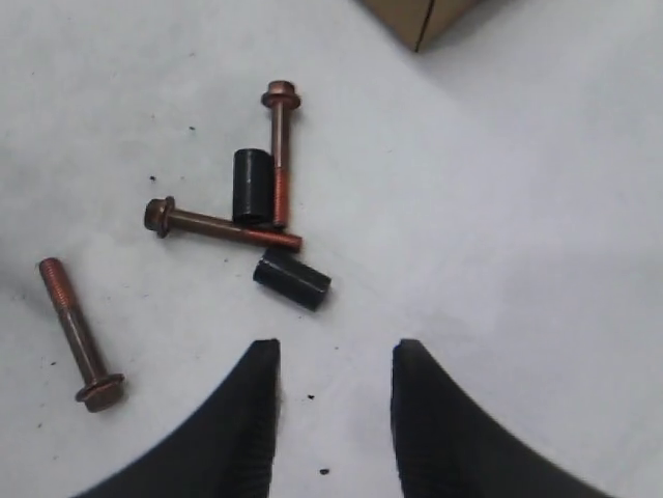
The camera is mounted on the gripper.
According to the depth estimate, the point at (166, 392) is 9.6 inches from the camera.
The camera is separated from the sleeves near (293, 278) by 9.5 inches.
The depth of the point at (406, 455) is 3.8 inches.
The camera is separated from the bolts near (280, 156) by 10.3 inches.
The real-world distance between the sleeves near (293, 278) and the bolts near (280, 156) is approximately 2.5 inches.
